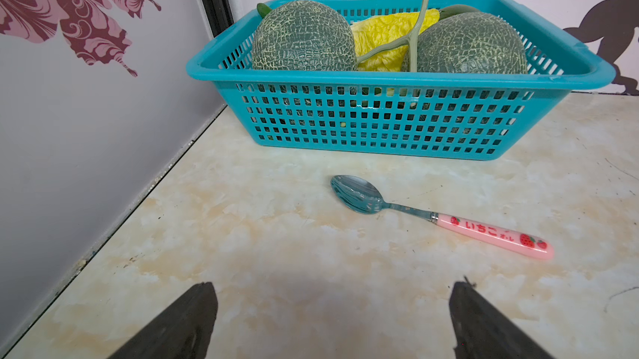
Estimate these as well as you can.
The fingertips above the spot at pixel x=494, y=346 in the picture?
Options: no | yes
yes

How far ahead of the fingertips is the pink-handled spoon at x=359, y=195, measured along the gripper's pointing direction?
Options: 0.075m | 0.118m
0.118m

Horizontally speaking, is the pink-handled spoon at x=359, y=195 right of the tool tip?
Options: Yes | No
Yes

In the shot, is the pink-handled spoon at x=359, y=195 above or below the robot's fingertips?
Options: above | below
above

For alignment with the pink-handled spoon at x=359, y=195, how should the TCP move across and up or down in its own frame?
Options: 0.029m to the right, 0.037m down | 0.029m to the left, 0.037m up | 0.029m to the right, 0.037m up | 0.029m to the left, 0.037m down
0.029m to the right, 0.037m down

